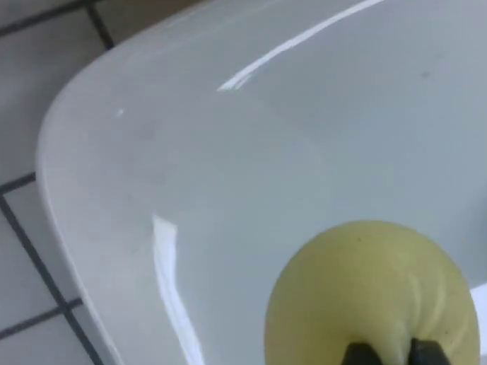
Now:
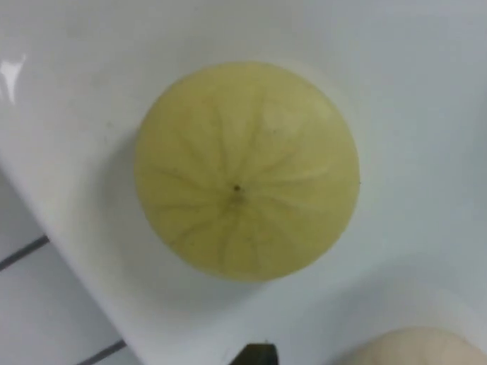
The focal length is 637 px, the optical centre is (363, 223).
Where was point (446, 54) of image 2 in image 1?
[442, 180]
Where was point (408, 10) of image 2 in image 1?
[421, 145]
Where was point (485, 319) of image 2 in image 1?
out of view
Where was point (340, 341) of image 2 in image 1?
out of view
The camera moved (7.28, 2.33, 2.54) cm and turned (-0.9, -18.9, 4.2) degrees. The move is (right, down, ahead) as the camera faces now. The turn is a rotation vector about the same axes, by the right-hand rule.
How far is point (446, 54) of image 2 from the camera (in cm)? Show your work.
In image 1: (442, 180)
Lens distortion: small
Corrected for the turn = (442, 180) rotated by (0.9, 18.9, -4.2) degrees = (669, 150)
Disparity in x = 669 - 446 = 223 px
Pixels from centre = 669 - 363 = 306 px
Depth = (focal length * move right - pixels from centre * move ahead) / disparity = (637 * 7.28 - 306 * 2.54) / 223 = (4637.36 - 777.24) / 223 = 3860.12 / 223 = 17.3 cm
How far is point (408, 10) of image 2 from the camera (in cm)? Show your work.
In image 1: (421, 145)
Lens distortion: small
Corrected for the turn = (421, 145) rotated by (0.9, 18.9, -4.2) degrees = (641, 115)
Disparity in x = 641 - 408 = 233 px
Pixels from centre = 641 - 363 = 278 px
Depth = (focal length * move right - pixels from centre * move ahead) / disparity = (637 * 7.28 - 278 * 2.54) / 233 = (4637.36 - 706.12) / 233 = 3931.24 / 233 = 16.9 cm
